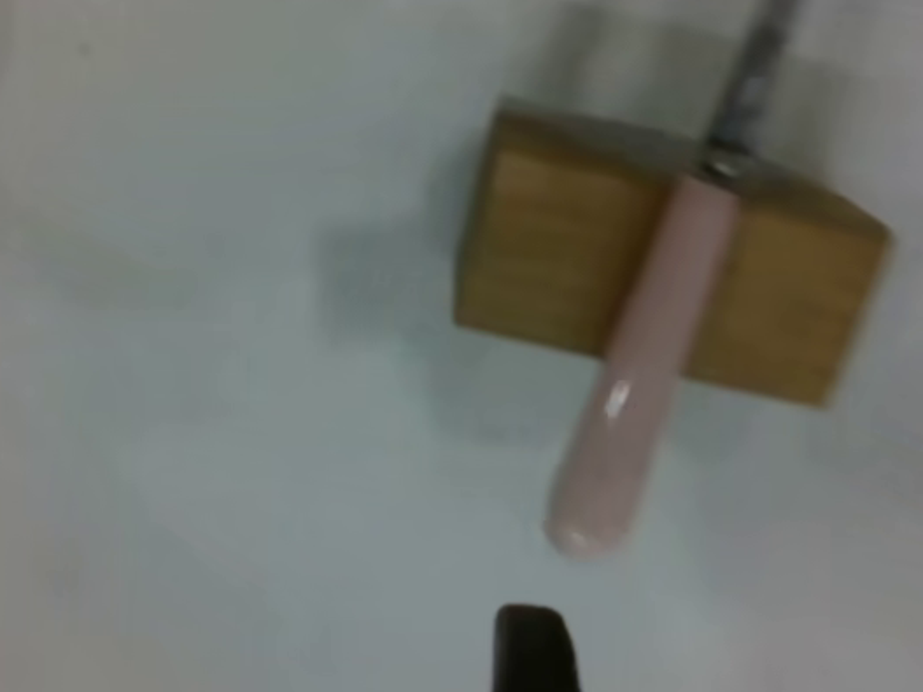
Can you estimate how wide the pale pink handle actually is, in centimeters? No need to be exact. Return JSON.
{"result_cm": 1}
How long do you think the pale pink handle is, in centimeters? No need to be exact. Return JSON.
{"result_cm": 6}
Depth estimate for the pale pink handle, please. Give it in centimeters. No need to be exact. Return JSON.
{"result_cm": 18}
